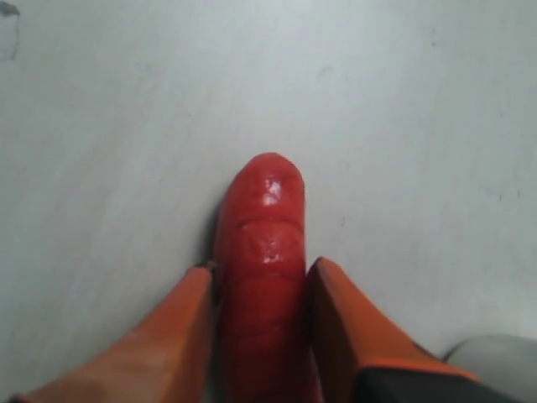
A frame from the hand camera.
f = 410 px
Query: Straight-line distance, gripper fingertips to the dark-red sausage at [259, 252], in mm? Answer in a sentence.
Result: It measures 21mm.
